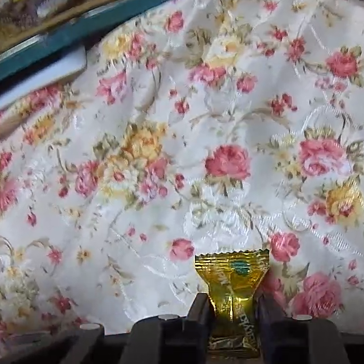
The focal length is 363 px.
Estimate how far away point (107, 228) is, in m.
0.21
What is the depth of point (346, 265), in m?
0.18
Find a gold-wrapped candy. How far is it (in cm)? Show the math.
Position in the image: (232, 288)
Endpoints: (231, 252), (244, 358)
Apparent size = sqrt((244 - 231)^2 + (358 - 252)^2) = 107 px
True size: about 4.4 cm
Depth = focal length * true size / apparent size = 363 * 4.4 / 107 = 14.9 cm
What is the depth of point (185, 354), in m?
0.09
